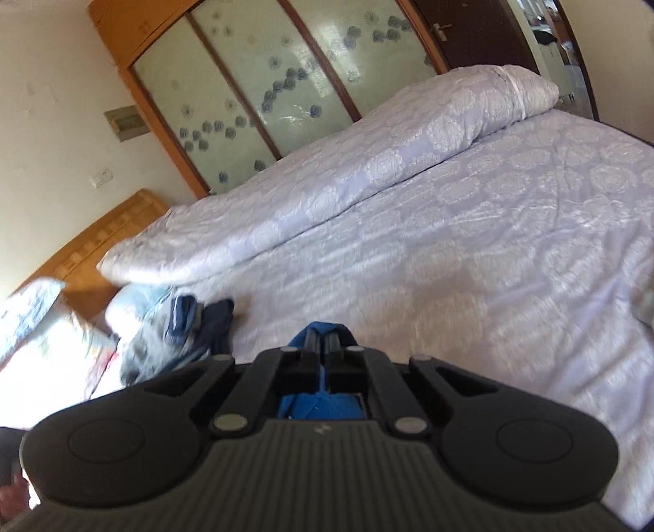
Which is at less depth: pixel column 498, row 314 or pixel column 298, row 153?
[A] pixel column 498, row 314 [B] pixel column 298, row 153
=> A
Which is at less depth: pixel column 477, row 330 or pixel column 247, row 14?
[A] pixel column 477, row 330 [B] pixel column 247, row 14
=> A
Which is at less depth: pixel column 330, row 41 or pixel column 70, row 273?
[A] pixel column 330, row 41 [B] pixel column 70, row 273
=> B
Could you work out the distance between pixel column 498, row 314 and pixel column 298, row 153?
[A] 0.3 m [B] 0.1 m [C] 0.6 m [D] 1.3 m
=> D
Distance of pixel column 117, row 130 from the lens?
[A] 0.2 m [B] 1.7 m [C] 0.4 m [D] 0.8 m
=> B
